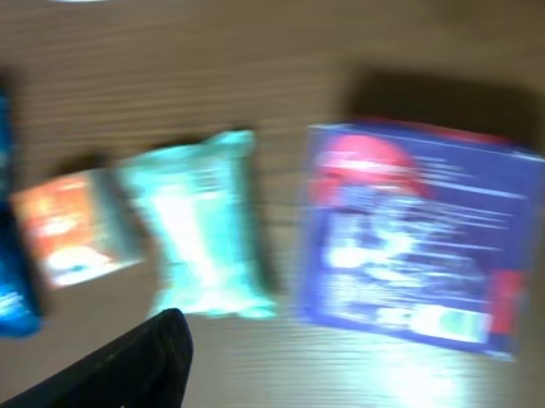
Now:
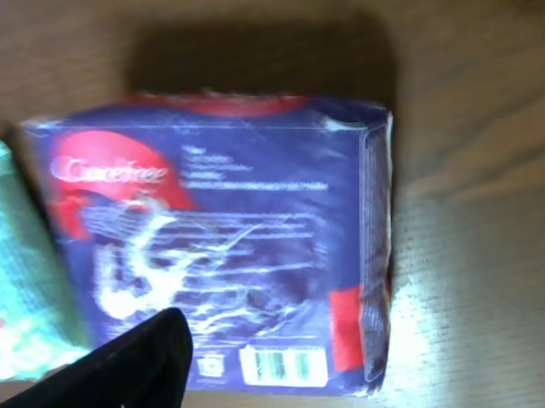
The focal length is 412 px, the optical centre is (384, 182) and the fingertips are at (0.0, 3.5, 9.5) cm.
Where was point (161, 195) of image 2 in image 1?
[404, 185]
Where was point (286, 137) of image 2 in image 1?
[505, 160]
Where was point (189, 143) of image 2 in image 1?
[435, 154]
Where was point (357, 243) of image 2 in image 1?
[531, 240]
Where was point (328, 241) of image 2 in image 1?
[514, 235]
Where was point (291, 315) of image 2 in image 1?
[478, 283]
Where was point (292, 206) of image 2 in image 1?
[498, 207]
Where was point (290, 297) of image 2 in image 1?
[480, 270]
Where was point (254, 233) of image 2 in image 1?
[468, 220]
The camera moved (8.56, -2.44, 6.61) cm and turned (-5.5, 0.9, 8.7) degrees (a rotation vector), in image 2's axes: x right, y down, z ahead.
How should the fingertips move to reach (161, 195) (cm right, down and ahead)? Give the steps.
Match in image 1: (404, 185)
Lens distortion: small
Corrected for the turn = (404, 185) rotated by (5.5, -0.9, -8.7) degrees = (395, 143)
Shift in x = 395 − 161 = 234 px
Pixels from centre = 395 − 384 = 11 px
Depth = (focal length × move right − pixels from centre × move ahead) ÷ shift = (412 × 8.56 − 11 × 6.61) ÷ 234 = (3526.72 − 72.71) ÷ 234 = 3454.01 ÷ 234 = 14.8 cm
Right of the camera = (x − centre x) × depth ÷ focal length = (161 − 384) × 14.8 ÷ 412 = -8.0 cm
Down from the camera = (y − centre y) × depth ÷ focal length = (195 − 182) × 14.8 ÷ 412 = 0.5 cm
Offset = (right, down, depth) − fingertips = (-8.0, 0.5, 14.8) − (0.0, 3.5, 9.5) = (-8.0, -3.0, 5.3) cm
If I closed now, would that point be between the fingertips? no
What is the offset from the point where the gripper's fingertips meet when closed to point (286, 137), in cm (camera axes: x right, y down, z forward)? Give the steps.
Match in image 1: (505, 160)
Lens distortion: small
Corrected for the turn = (505, 160) rotated by (5.5, -0.9, -8.7) degrees = (492, 103)
Shift in x = 492 − 286 = 206 px
Pixels from centre = 492 − 384 = 108 px
Depth = (focal length × move right − pixels from centre × move ahead) ÷ shift = (412 × 8.56 − 108 × 6.61) ÷ 206 = (3526.72 − 713.88) ÷ 206 = 2812.84 ÷ 206 = 13.7 cm
Right of the camera = (x − centre x) × depth ÷ focal length = (286 − 384) × 13.7 ÷ 412 = -3.3 cm
Down from the camera = (y − centre y) × depth ÷ focal length = (137 − 182) × 13.7 ÷ 412 = -1.5 cm
Offset = (right, down, depth) − fingertips = (-3.3, -1.5, 13.7) − (0.0, 3.5, 9.5) = (-3.3, -5.0, 4.2) cm
If I closed now, would that point be between the fingertips? no
